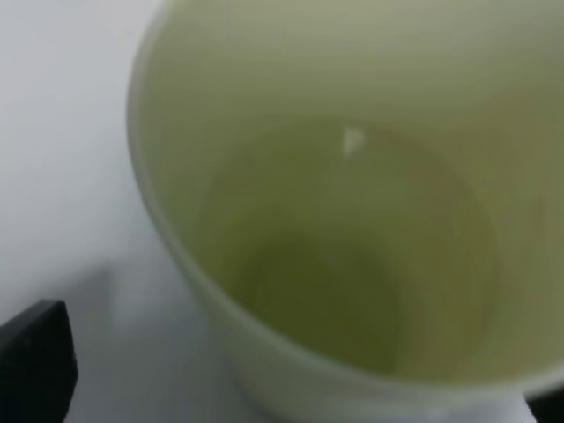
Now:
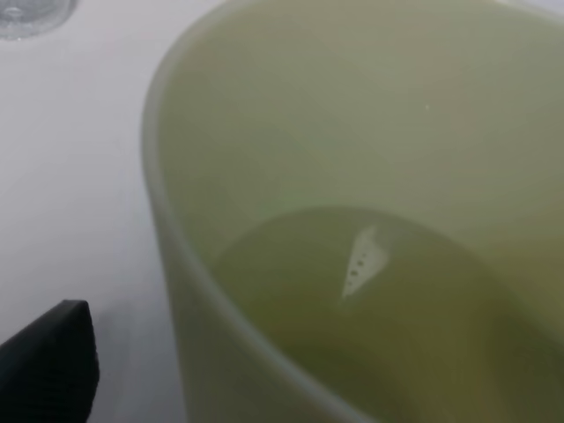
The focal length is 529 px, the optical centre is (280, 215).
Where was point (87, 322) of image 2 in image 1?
on the gripper
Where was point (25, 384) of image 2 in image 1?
on the gripper
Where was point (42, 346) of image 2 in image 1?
on the gripper
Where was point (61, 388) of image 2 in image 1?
on the gripper
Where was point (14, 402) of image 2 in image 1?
on the gripper
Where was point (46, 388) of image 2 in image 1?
on the gripper
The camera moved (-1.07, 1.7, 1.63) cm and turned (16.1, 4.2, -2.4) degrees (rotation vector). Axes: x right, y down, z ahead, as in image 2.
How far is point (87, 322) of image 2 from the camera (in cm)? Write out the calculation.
Same point in image 1: it moves with the camera, so can't triangulate
Depth by eye: about 11.6 cm
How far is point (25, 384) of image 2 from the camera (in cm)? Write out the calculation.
Same point in image 1: it moves with the camera, so can't triangulate
Depth by eye: about 8.9 cm
